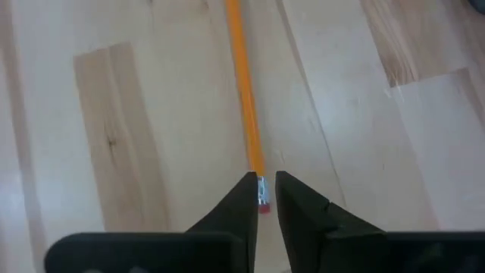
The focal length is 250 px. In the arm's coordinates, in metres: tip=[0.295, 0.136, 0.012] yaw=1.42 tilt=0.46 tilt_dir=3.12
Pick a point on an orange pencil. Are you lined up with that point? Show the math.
Orange pencil: pixel (256, 148)
Where the gripper would land: (265, 177)
Offset right in the picture ≈ -0.004 m
Offset up in the picture ≈ 0.016 m
Picture right, in the arm's axes = (cos(yaw), sin(yaw)) = (cos(1.42), sin(1.42)) = (0.150, 0.989)
Picture up, in the arm's axes = (-sin(yaw), cos(yaw)) = (-0.989, 0.150)
Move = offset right * picture right + offset up * picture up = -0.004 * (0.150, 0.989) + 0.016 * (-0.989, 0.150) = (-0.016, -0.002) m
Goal = tip + move = (0.295, 0.136) + (-0.016, -0.002) = (0.279, 0.134) m
Distance to move = sqrt((-0.016)^2 + (-0.002)^2) = 0.016 m
Lined up (within 0.02 m)? 0.016 < 0.02, so yes
